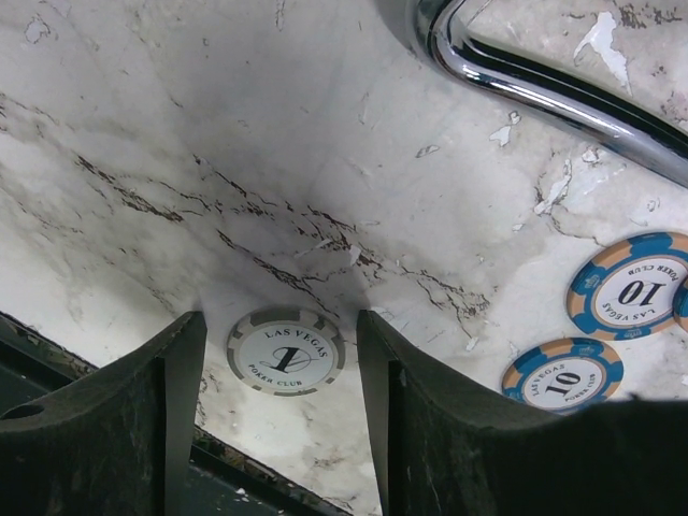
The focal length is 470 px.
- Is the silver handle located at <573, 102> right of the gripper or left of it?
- Right
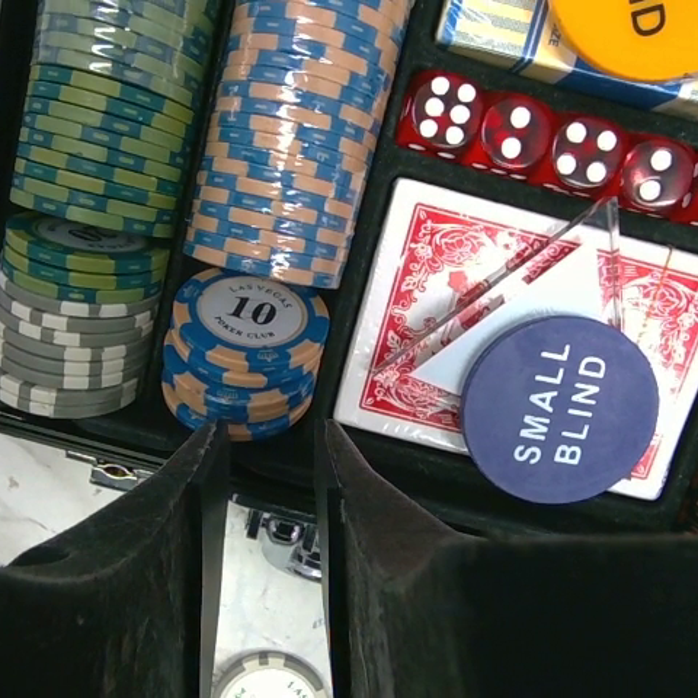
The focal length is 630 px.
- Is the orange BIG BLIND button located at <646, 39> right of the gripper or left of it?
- Right
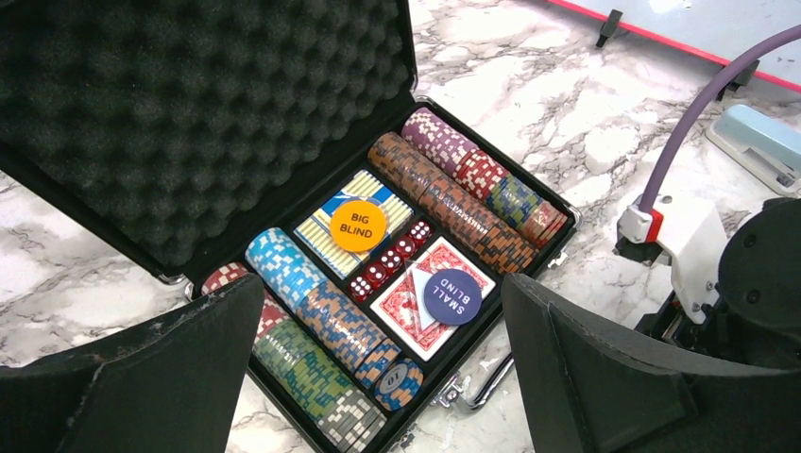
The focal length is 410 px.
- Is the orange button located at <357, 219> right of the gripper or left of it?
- Left
